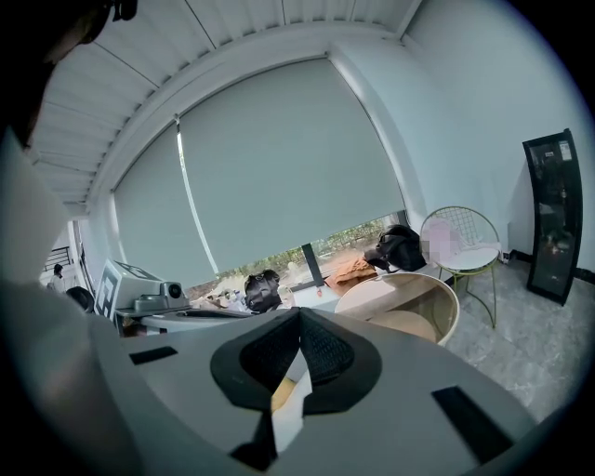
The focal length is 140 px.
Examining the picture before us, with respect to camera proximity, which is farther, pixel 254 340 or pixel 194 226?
pixel 194 226

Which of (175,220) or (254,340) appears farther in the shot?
(175,220)

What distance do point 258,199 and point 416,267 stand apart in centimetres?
125.9

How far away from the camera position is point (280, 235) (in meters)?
1.086

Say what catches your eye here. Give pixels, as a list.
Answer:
- cream cloth (289, 408)

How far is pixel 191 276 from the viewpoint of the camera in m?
1.188

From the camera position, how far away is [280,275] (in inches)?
54.73

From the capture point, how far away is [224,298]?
43.75 inches

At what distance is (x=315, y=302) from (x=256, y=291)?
516 mm

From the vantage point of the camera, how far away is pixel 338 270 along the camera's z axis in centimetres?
110.4

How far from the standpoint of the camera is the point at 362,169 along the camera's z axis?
0.988 meters

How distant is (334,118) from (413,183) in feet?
2.697

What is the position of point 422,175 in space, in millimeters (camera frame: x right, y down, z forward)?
(884, -462, 767)

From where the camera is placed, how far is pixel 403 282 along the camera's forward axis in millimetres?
779

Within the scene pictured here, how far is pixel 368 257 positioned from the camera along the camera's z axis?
3.279ft

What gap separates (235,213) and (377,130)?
140.2cm

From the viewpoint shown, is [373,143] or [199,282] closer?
[373,143]

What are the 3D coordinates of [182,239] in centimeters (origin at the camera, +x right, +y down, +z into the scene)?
(-113.9, 0.0, 114.1)
